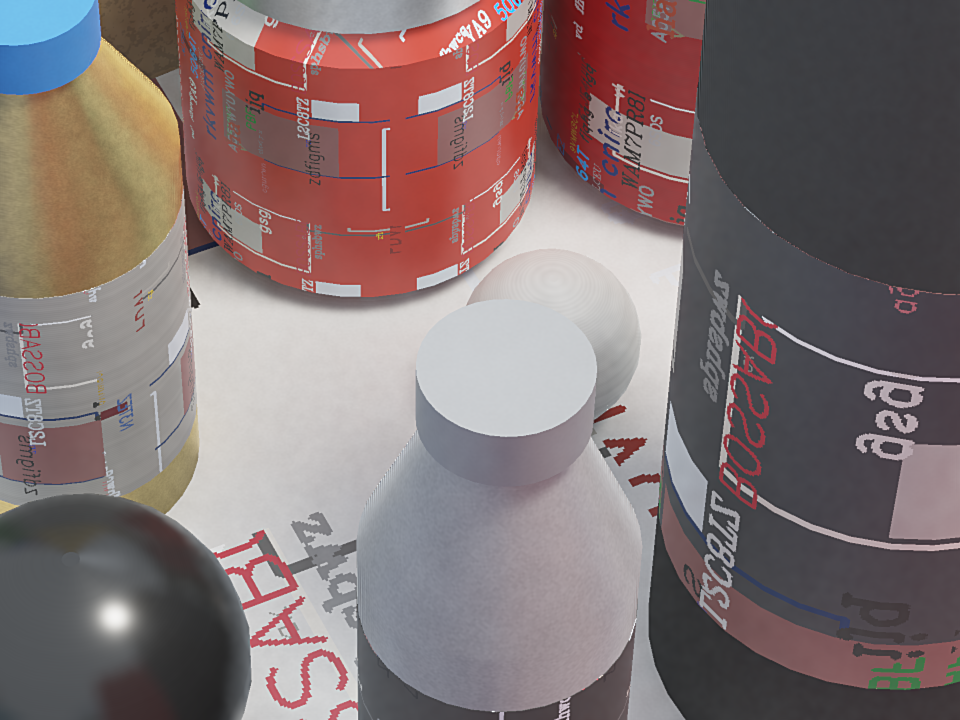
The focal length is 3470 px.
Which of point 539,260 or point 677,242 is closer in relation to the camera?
point 539,260

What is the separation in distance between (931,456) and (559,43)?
0.204 meters

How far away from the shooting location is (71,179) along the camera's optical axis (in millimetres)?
667

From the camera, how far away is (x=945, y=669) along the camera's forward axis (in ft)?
2.201

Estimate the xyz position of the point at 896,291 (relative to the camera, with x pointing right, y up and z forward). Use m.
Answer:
(0.071, 0.012, 0.589)

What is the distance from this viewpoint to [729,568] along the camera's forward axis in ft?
2.193

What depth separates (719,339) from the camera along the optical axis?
0.630 m

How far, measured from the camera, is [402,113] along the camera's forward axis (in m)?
0.741

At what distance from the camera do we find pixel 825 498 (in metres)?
0.635

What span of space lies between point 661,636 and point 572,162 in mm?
141

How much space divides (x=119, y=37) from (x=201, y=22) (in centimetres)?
8.2

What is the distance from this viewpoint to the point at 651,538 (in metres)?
0.748

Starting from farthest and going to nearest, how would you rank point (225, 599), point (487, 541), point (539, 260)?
1. point (539, 260)
2. point (225, 599)
3. point (487, 541)

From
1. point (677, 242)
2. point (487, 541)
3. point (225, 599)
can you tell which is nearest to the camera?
point (487, 541)

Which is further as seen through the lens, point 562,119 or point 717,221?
point 562,119

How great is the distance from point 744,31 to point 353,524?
0.684 feet

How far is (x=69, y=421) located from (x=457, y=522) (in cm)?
15.2

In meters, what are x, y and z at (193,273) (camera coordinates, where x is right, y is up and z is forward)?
(-0.066, 0.020, 0.796)

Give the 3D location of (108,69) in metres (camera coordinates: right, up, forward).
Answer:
(-0.072, 0.056, 0.672)

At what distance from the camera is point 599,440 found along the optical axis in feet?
2.512

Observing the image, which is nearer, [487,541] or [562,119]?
[487,541]

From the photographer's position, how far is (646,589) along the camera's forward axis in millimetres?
739

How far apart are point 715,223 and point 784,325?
0.072 feet
